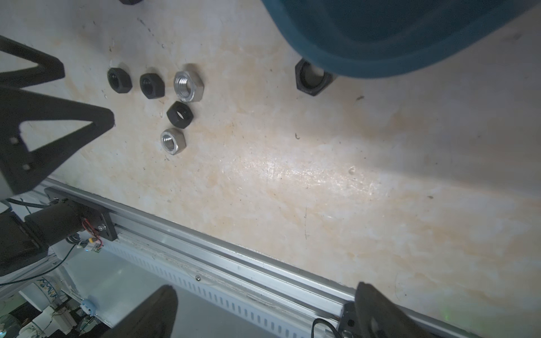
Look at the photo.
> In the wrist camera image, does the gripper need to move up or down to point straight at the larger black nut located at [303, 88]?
up
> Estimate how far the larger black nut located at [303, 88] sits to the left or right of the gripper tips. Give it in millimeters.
24 mm right
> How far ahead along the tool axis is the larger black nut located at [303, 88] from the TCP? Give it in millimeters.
81 mm
